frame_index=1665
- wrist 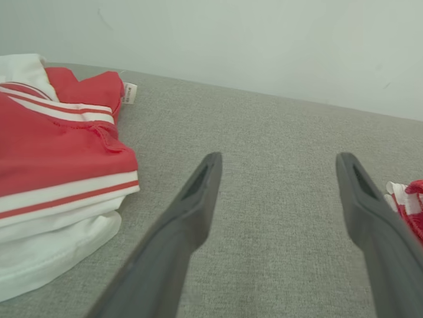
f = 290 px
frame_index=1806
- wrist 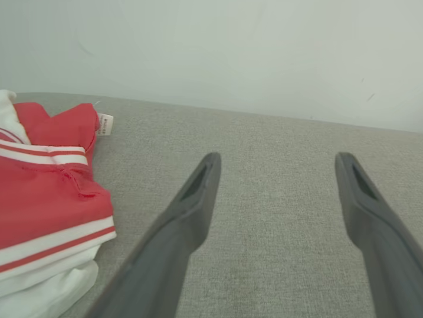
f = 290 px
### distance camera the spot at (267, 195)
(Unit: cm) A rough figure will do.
Looking through the camera, the spot at (267, 195) is about 27 cm away.

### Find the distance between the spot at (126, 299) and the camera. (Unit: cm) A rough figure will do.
Measured from the camera, the spot at (126, 299) is 6 cm away.

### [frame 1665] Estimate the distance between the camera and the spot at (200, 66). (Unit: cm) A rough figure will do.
The scene depth at the spot at (200, 66) is 57 cm.

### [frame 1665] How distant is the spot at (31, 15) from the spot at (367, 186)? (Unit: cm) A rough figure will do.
A string stretched from the spot at (367, 186) to the spot at (31, 15) would measure 66 cm.

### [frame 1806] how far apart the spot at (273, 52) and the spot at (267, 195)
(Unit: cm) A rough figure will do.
The spot at (267, 195) lies at a distance from the spot at (273, 52) of about 34 cm.

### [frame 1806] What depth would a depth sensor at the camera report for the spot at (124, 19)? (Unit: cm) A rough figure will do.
Seen from the camera, the spot at (124, 19) lies at a depth of 51 cm.

